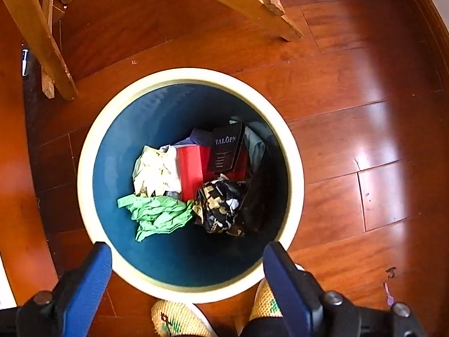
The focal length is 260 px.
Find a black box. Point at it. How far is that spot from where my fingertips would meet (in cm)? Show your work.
Where the fingertips would meet: pixel (189, 248), depth ~ 12.9 cm
Black box: pixel (226, 147), depth ~ 35.6 cm
Ahead = object depth - fingertip depth = 35.6 - 12.9 = 22.7 cm
Right of the fingertips ~ 5.3 cm
Down from the fingertips ~ -7.6 cm
Total distance = sqrt(ahead**2 + right**2 + down**2) = sqrt(22.7**2 + 5.3**2 + (-7.6)**2) = 24.5 cm
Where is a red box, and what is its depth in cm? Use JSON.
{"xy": [191, 170], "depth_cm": 35.5}
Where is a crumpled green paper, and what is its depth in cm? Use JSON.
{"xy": [156, 215], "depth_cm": 34.8}
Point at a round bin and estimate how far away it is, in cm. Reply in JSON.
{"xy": [293, 155], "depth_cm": 22.0}
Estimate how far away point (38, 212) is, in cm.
43.0
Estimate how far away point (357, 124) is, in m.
0.41
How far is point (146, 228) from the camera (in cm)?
34.1
